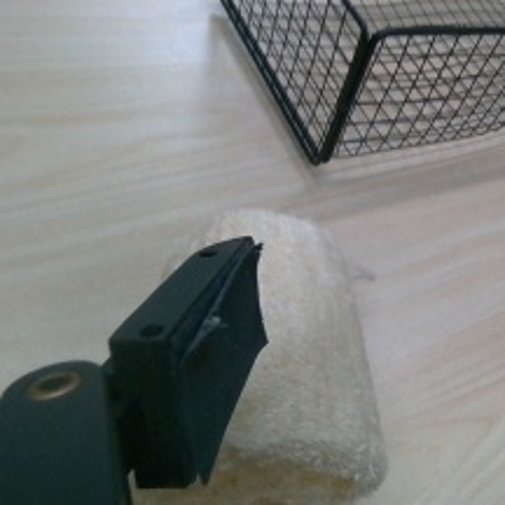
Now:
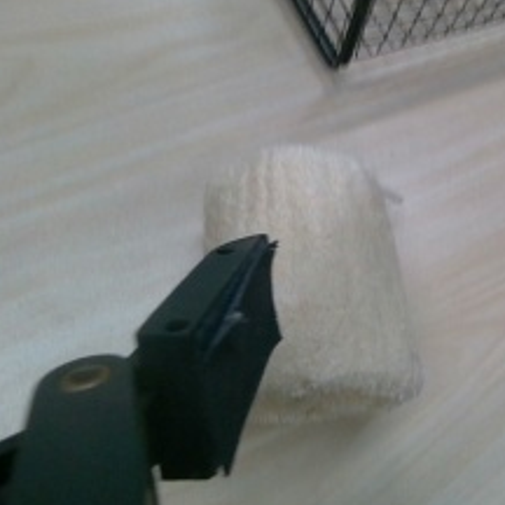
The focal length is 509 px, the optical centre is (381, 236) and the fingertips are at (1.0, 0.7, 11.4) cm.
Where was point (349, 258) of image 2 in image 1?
[315, 318]
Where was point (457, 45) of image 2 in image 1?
[429, 153]
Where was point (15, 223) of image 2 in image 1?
out of view
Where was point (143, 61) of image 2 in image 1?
[131, 148]
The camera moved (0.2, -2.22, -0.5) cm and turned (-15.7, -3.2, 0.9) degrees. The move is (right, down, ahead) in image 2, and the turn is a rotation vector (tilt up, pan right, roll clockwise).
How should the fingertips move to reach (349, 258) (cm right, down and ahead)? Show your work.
In image 1: (315, 318)
Lens distortion: small
Corrected for the turn = (315, 318) rotated by (15.7, 3.2, -0.9) degrees = (344, 178)
Shift in y = 178 - 258 = -80 px
Pixels from centre = 178 - 236 = -58 px
Depth = (focal length × move down - pixels from centre × move ahead) / shift = (509 × (-2.22) - (-58) × (-0.5)) / (-80) = (-1129.98 - 29) / (-80) = -1158.98 / (-80) = 14.5 cm
Right of the camera = (x - centre x) × depth / focal length = (349 - 381) × 14.5 / 509 = -0.9 cm
Down from the camera = (y - centre y) × depth / focal length = (258 - 236) × 14.5 / 509 = 0.6 cm
Offset = (right, down, depth) - fingertips = (-0.9, 0.6, 14.5) - (1.0, 0.7, 11.4) = (-1.9, -0.1, 3.1) cm
Would closing now pinch that exact spot? no
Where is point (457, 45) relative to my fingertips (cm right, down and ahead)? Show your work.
In image 1: (429, 153)
Lens distortion: small
Corrected for the turn = (429, 153) rotated by (15.7, 3.2, -0.9) degrees = (461, -3)
Shift in y = -3 - 45 = -48 px
Pixels from centre = -3 - 236 = -239 px
Depth = (focal length × move down - pixels from centre × move ahead) / shift = (509 × (-2.22) - (-239) × (-0.5)) / (-48) = (-1129.98 - 119.5) / (-48) = -1249.48 / (-48) = 26.0 cm
Right of the camera = (x - centre x) × depth / focal length = (457 - 381) × 26.0 / 509 = 3.9 cm
Down from the camera = (y - centre y) × depth / focal length = (45 - 236) × 26.0 / 509 = -9.8 cm
Offset = (right, down, depth) - fingertips = (3.9, -9.8, 26.0) - (1.0, 0.7, 11.4) = (2.9, -10.5, 14.6) cm
Would closing now pinch that exact spot? no
